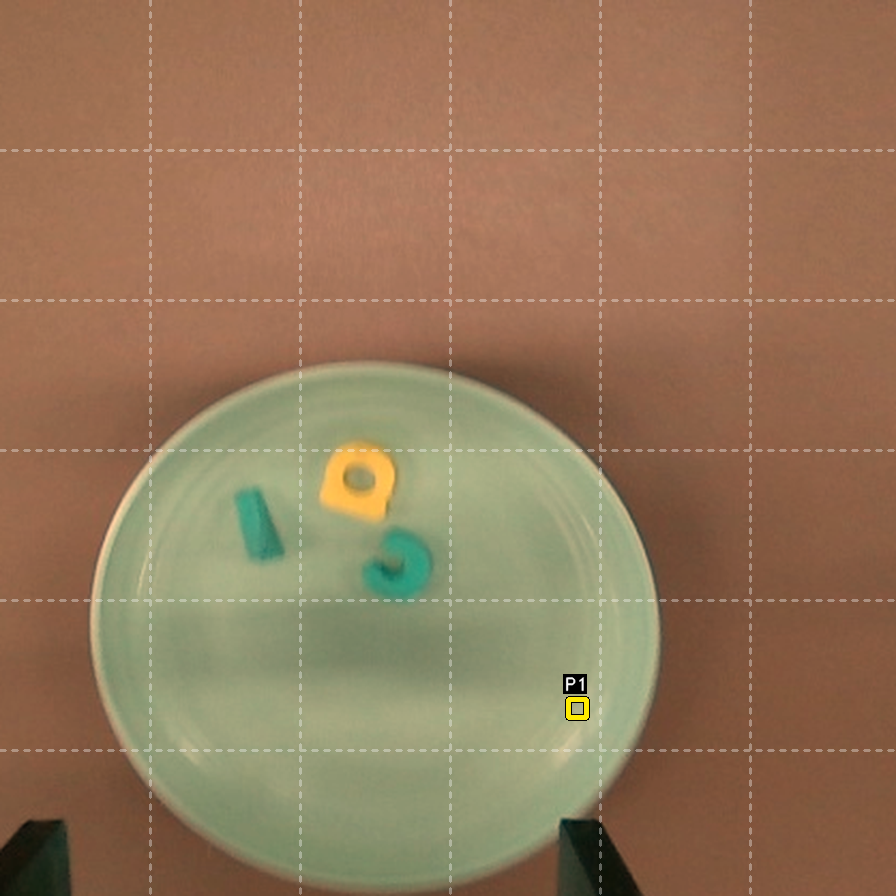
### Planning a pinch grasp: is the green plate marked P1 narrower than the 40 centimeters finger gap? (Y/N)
Y

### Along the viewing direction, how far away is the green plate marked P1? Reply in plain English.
The range from the camera to the green plate marked P1 is 30.6 centimeters.

